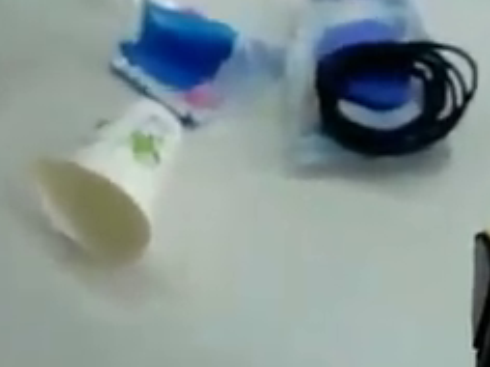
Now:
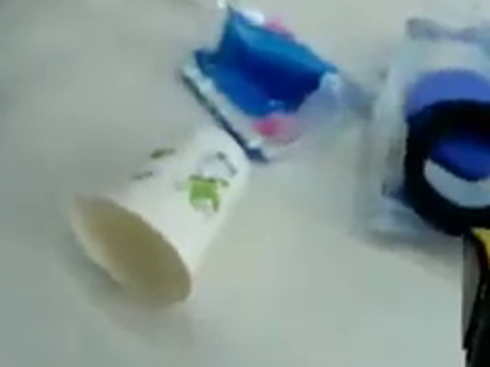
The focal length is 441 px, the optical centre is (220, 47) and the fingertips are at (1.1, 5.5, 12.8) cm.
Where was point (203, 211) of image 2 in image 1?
[147, 162]
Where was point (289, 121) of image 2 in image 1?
[213, 89]
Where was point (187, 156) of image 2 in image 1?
[126, 121]
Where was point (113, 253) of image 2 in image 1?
[75, 218]
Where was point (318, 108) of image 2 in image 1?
[238, 74]
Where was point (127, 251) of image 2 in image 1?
[87, 212]
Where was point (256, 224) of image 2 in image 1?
[196, 178]
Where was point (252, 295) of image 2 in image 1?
[201, 241]
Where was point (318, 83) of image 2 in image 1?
[232, 48]
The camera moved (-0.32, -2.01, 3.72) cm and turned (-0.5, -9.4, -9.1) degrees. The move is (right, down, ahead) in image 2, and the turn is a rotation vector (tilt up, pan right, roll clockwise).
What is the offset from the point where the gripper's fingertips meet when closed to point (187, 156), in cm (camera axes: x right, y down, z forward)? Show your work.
Match in image 1: (126, 121)
Lens distortion: small
Without the rotation = (126, 121) rotated by (0.5, 9.4, 9.1) degrees = (190, 106)
Parallax in y = 106 - 156 = -50 px
Pixels from centre = 106 - 47 = 59 px
Depth = (focal length · move down - pixels from centre · move ahead) / parallax = (441 · (-2.01) - 59 · 3.72) / (-50) = (-886.41 - 219.48) / (-50) = -1105.89 / (-50) = 22.1 cm
Right of the camera ≈ -1.7 cm
Down from the camera ≈ 5.6 cm
Offset = (right, down, depth) - fingertips = (-1.7, 5.6, 22.1) - (1.1, 5.5, 12.8) = (-2.8, 0.1, 9.3) cm
Between the fingers? no
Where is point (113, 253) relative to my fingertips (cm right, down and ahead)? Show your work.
Match in image 1: (75, 218)
Lens distortion: too large to triangulate
Depth ≈ 19.6 cm
Right of the camera ≈ -5.3 cm
Down from the camera ≈ 10.2 cm
Offset = (right, down, depth) - fingertips = (-5.3, 10.2, 19.6) - (1.1, 5.5, 12.8) = (-6.4, 4.7, 6.8) cm
Between the fingers? no
